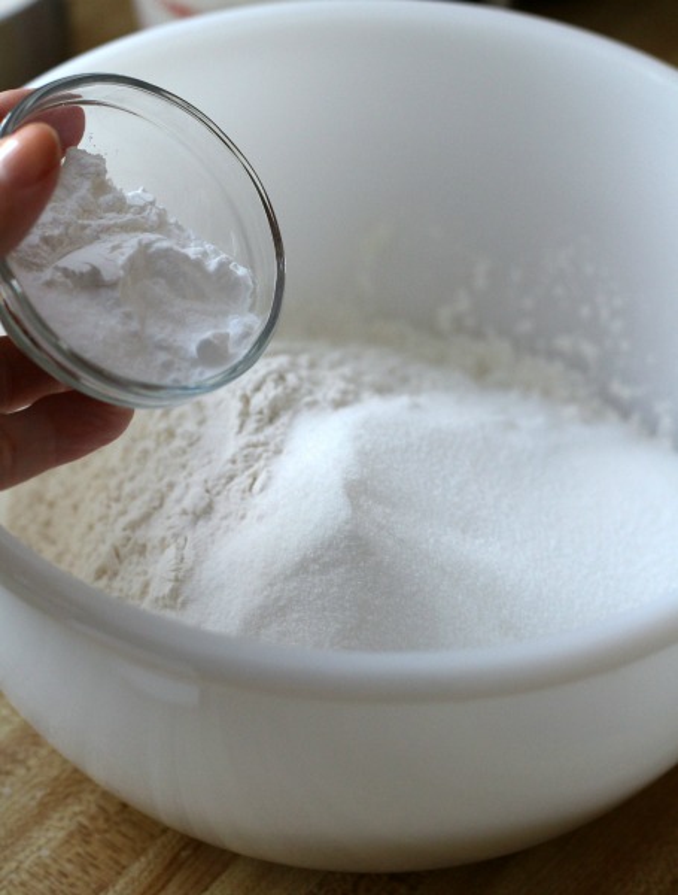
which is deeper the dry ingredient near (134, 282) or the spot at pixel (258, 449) the spot at pixel (258, 449)
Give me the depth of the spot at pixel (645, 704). 13 in
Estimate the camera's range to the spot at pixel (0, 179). 13 in
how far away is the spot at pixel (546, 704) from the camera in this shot 13 in
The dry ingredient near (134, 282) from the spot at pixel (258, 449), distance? 3 in
